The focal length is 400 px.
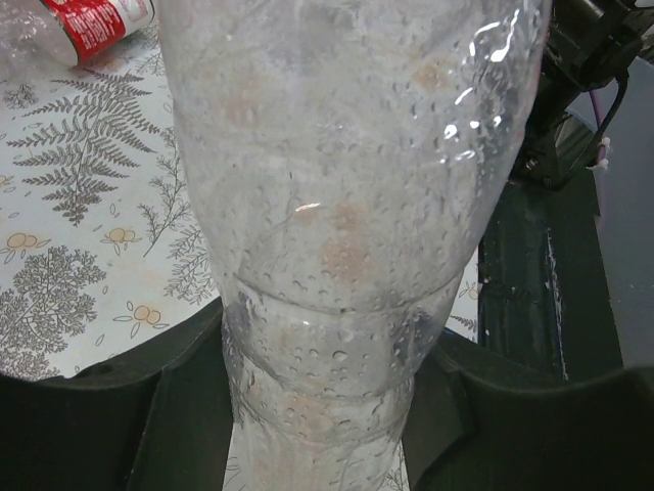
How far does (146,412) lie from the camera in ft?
0.22

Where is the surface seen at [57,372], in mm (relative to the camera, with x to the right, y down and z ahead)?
(-149, 71, 226)

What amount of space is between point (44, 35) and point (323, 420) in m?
0.36

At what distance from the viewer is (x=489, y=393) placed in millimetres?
63

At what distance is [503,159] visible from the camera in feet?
0.22

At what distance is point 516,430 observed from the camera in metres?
0.06

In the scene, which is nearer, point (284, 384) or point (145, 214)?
point (284, 384)

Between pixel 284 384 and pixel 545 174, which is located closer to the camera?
pixel 284 384

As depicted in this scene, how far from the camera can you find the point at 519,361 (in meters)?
0.30

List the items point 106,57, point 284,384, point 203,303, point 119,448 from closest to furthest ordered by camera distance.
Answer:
point 119,448 → point 284,384 → point 203,303 → point 106,57

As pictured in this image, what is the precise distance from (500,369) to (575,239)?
360mm

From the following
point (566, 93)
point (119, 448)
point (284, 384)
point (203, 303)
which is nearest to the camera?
point (119, 448)

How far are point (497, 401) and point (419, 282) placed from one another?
2.1 centimetres

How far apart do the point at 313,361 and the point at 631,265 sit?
0.42 meters

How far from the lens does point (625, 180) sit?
0.44m

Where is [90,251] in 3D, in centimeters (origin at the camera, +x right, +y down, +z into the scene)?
(-15.2, 0.1, 26.5)

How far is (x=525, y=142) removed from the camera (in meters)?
0.41

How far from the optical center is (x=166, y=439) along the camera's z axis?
0.245ft

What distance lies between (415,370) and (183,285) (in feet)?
0.69

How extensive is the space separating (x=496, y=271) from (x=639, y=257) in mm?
166

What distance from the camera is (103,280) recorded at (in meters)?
0.26

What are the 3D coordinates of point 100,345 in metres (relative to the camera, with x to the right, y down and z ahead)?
(-0.131, 0.058, 0.239)

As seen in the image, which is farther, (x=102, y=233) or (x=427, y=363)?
(x=102, y=233)
